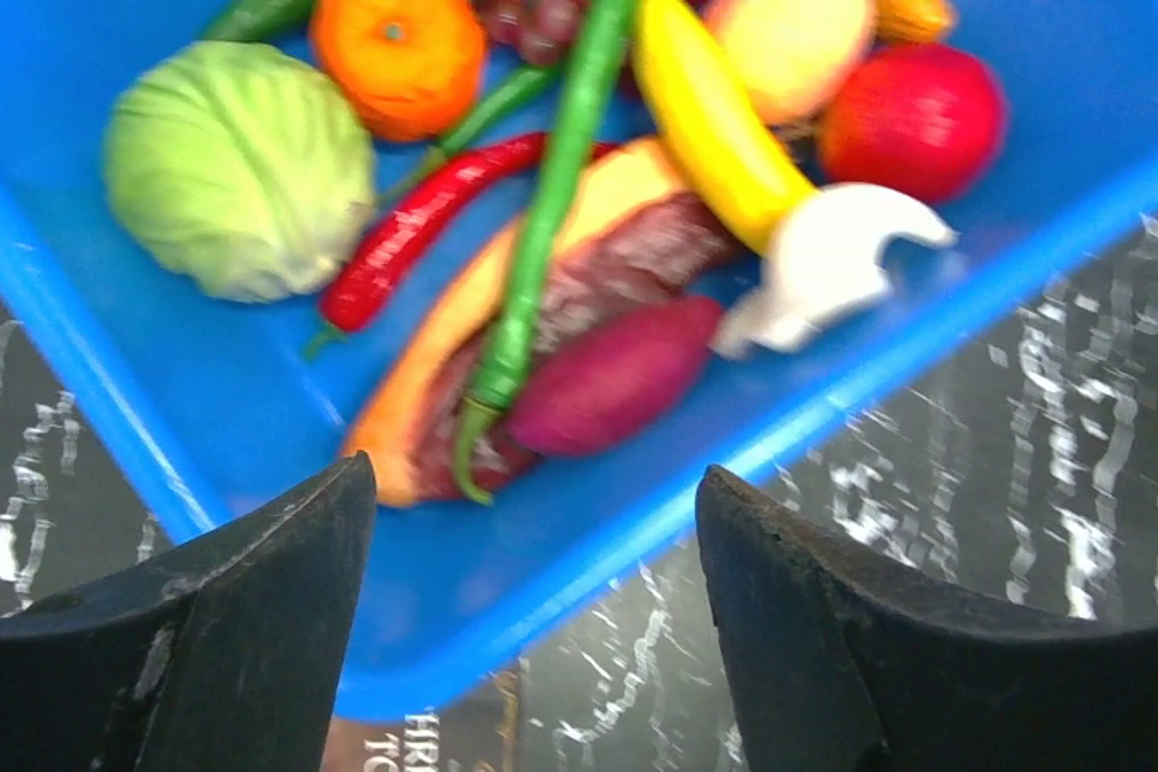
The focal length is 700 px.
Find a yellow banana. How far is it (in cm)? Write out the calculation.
Position in the image: (750, 184)
Edges: (670, 149), (747, 97)
Apparent span = √((747 − 670)² + (149 − 97)²) = 93 px
Actual span ≈ 3.7 cm
Depth = focal length × actual span / apparent span = 700 × 3.7 / 93 = 27.8 cm
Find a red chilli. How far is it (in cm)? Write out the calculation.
Position in the image: (399, 240)
Edges: (323, 319), (519, 135)
Apparent span = √((519 − 323)² + (319 − 135)²) = 269 px
Actual span ≈ 12.1 cm
Depth = focal length × actual span / apparent span = 700 × 12.1 / 269 = 31.5 cm
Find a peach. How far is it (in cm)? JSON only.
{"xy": [796, 41], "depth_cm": 28.2}
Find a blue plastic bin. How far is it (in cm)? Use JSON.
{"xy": [0, 73], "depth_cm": 23.5}
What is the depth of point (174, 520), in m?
0.211
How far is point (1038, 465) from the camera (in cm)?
37.4
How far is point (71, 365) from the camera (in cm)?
20.5
